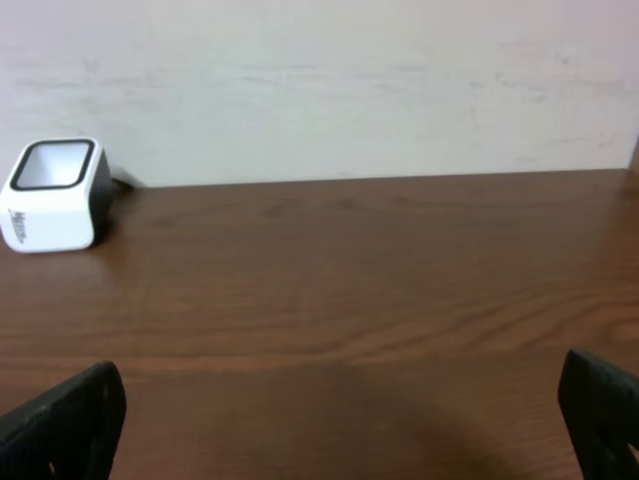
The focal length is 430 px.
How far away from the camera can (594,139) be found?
62.5 cm

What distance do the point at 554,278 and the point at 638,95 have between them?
381 millimetres

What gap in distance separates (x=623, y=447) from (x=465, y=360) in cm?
25.4

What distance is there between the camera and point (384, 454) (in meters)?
0.260

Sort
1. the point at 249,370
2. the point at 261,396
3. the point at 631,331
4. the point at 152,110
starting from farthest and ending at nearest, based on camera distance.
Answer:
the point at 152,110, the point at 631,331, the point at 249,370, the point at 261,396

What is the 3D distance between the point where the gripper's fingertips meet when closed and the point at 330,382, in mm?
223

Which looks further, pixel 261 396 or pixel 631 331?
pixel 631 331

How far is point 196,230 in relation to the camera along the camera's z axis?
0.498m

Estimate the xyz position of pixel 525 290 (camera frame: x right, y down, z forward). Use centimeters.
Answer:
(19.2, 4.7, 39.7)

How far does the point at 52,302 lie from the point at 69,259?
72 mm

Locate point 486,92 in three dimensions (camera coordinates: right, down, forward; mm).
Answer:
(227, -200, 577)

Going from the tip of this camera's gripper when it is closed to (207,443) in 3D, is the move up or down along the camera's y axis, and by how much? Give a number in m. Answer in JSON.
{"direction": "down", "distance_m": 0.091}

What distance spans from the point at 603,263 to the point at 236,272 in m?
0.374

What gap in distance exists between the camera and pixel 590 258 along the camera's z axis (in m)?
0.443

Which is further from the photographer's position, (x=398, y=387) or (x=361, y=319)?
(x=361, y=319)

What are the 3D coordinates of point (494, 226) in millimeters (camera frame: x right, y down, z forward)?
(206, -16, 500)

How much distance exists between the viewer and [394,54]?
0.542 metres

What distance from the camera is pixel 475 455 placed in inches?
10.15

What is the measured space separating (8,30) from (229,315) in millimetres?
428

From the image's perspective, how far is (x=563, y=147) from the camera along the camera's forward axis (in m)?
0.628

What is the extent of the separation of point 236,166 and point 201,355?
0.327m

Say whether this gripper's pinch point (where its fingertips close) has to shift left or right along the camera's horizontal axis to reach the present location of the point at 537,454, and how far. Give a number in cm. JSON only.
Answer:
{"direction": "right", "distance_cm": 13.0}

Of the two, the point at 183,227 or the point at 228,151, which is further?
the point at 228,151

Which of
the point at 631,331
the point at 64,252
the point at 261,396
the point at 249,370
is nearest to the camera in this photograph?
the point at 261,396

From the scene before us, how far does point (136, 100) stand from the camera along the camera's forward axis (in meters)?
0.544

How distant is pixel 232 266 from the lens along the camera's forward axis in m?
0.433

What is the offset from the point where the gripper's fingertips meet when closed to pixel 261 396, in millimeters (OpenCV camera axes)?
(-42, 73, 204)
